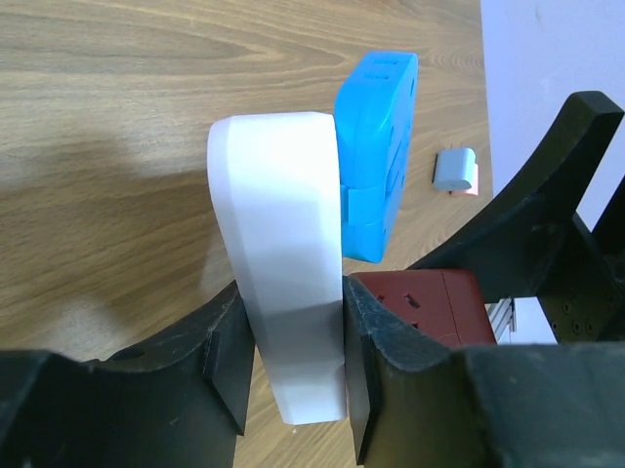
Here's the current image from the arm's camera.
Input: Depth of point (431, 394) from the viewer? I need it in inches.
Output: 1.7
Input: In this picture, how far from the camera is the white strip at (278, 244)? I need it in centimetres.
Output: 9.8
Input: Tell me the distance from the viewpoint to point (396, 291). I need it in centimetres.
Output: 16.0
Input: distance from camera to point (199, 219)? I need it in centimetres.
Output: 20.9
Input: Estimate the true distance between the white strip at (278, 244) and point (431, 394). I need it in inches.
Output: 2.4
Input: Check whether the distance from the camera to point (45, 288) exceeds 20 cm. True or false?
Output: False.
